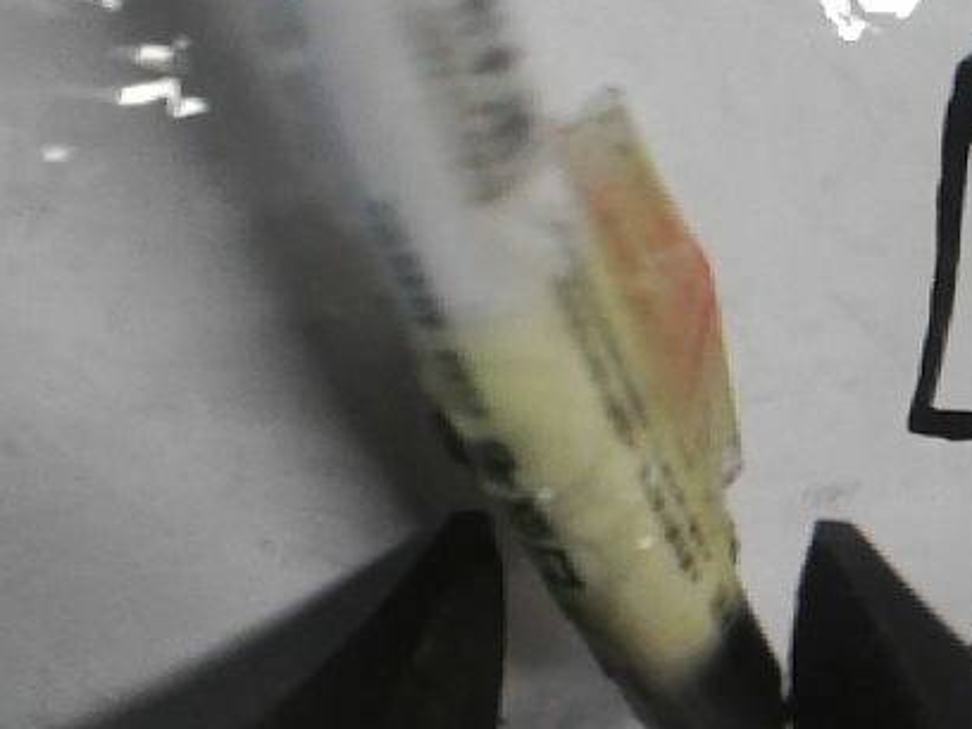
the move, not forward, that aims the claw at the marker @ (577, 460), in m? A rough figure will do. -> 0.01 m left and 0.03 m up
